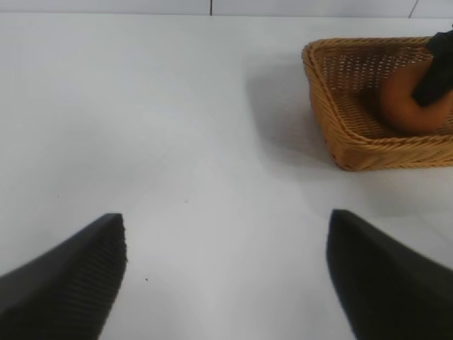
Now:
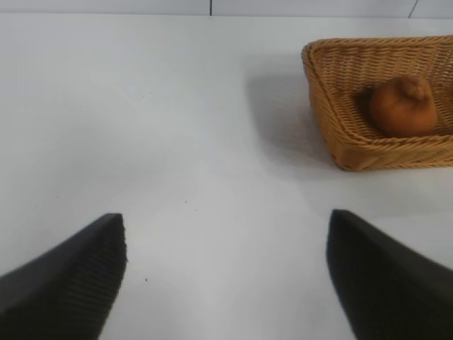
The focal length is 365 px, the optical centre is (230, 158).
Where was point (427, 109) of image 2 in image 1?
[427, 108]
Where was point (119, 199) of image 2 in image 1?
[120, 199]
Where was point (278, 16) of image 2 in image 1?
[278, 16]
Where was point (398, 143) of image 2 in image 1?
[398, 143]
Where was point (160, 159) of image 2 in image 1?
[160, 159]
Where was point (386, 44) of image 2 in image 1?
[387, 43]
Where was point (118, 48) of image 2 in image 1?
[119, 48]
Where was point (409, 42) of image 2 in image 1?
[409, 42]
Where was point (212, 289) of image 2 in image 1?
[212, 289]
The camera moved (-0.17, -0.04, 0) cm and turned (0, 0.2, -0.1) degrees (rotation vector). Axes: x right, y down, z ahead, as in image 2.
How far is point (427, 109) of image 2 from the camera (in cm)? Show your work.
Match in image 1: (427, 108)
Lens distortion: small
Without the rotation = (427, 108) rotated by (0, -0.2, 0.1) degrees = (425, 108)
Parallax in x = 425 - 427 = -2 px, too small to triangulate
Depth ≈ 48.1 cm
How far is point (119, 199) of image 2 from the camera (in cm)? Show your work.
Match in image 1: (120, 199)
Lens distortion: small
Without the rotation = (120, 199) rotated by (0, -0.2, 0.1) degrees = (119, 199)
Parallax in x = 119 - 119 = 0 px, too small to triangulate
Depth ≈ 42.2 cm
